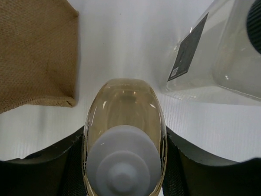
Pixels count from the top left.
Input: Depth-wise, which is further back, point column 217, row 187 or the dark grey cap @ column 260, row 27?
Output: The dark grey cap @ column 260, row 27
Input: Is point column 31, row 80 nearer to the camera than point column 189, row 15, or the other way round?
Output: Point column 31, row 80
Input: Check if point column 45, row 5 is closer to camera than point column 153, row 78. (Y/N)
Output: Y
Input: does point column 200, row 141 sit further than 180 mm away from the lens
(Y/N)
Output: Y
